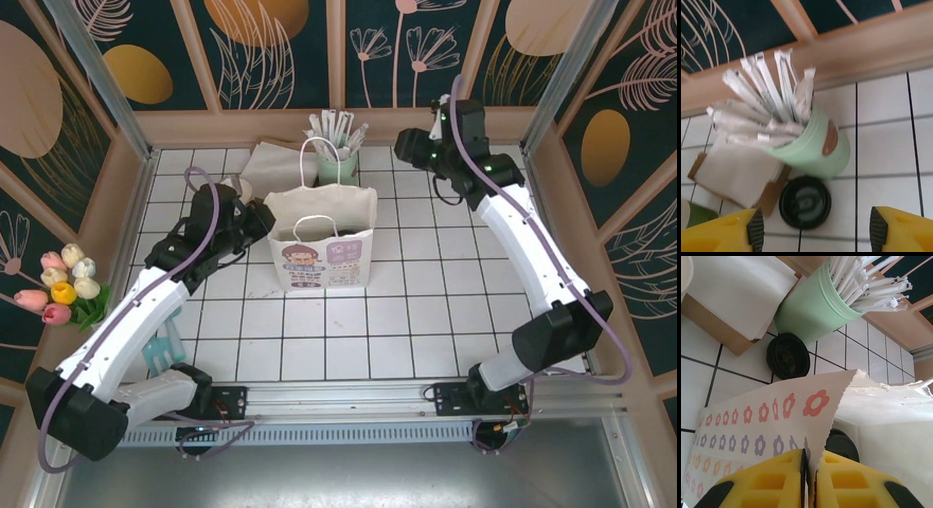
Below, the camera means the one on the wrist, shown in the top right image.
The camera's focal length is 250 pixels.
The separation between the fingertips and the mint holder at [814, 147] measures 271 millimeters.
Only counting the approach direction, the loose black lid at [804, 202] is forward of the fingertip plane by 268 millimeters.
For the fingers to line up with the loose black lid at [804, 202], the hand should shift 13 millimeters left.
